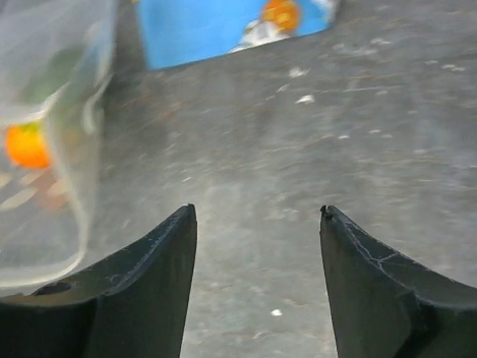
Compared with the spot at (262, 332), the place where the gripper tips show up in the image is higher.
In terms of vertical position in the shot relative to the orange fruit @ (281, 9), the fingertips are further down.
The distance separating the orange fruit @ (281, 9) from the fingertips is 24.0 cm.
